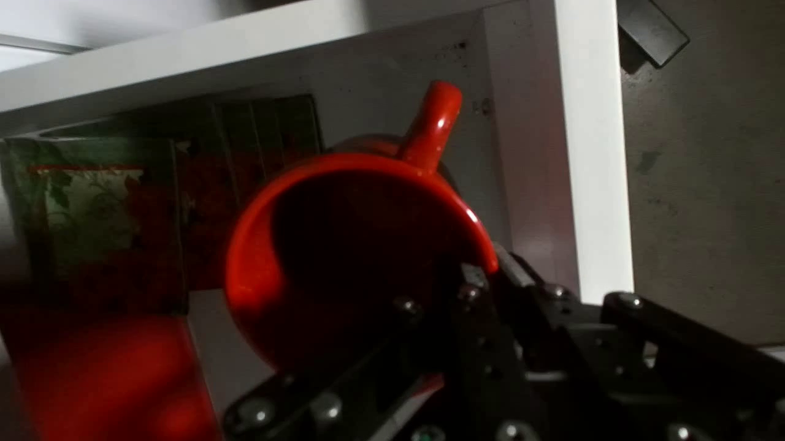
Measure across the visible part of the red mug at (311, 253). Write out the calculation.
Real size ≈ 8.4 cm
Edges: (226, 297), (448, 185)
Size in pixels = √((448 - 226)² + (297 - 185)²) = 249 px
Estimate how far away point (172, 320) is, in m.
0.340
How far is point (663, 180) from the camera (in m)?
0.971
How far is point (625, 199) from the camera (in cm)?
14.4
